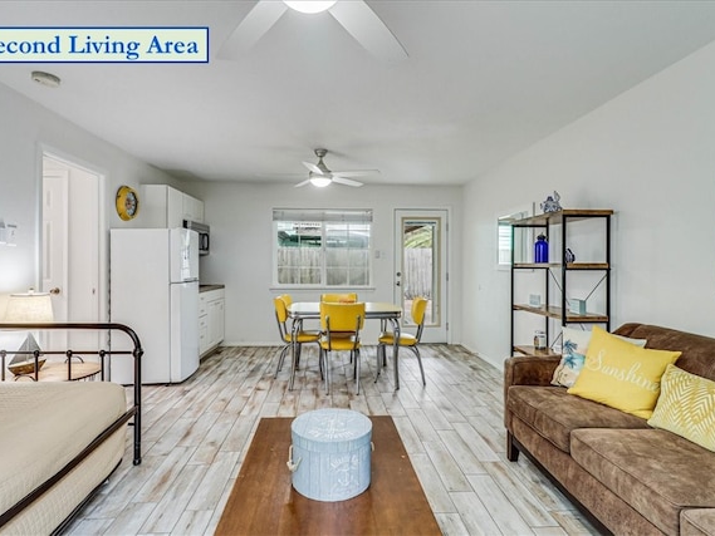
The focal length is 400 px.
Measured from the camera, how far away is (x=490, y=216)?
5230 millimetres

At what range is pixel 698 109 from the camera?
7.72ft

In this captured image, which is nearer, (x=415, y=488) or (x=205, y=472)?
(x=415, y=488)

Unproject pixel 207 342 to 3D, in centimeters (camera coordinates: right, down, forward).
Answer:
(-196, 97, 520)

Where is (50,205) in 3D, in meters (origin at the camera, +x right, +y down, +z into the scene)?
(-3.04, -0.62, 3.91)

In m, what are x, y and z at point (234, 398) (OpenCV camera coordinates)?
(-1.15, 1.22, 3.72)

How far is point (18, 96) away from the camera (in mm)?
2813

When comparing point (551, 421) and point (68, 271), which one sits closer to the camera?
point (551, 421)

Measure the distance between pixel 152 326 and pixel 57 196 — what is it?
159 cm

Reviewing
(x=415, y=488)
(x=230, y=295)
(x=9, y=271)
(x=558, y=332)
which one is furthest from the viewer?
(x=230, y=295)

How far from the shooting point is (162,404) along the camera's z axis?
11.6ft

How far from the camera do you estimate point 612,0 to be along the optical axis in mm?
1874

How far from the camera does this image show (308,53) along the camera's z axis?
7.62 ft

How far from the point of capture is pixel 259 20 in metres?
1.42

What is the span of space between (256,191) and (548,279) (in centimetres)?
420

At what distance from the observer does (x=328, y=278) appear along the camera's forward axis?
6272 millimetres

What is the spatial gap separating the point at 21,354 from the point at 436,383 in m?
3.54

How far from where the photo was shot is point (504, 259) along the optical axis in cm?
490

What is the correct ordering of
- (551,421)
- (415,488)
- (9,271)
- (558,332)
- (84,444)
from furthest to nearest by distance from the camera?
(558,332) > (9,271) > (551,421) > (84,444) > (415,488)

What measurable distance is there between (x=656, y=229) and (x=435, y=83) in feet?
5.64

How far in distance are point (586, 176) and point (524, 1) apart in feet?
6.28

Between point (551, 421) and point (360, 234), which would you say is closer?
point (551, 421)

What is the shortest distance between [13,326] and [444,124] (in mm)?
3482
